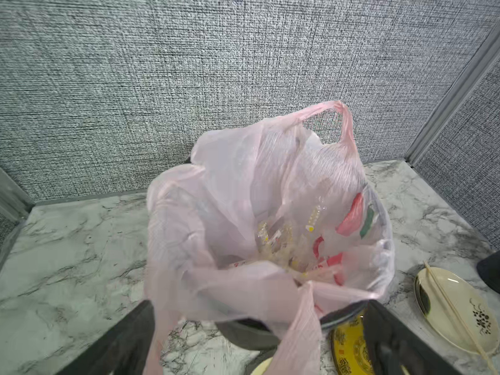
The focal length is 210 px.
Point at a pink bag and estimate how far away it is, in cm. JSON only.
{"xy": [263, 171], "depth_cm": 30.9}
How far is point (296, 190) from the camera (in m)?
0.310
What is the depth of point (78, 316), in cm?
35.8
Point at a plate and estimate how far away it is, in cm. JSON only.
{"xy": [471, 306], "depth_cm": 42.9}
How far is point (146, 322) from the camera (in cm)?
8.7
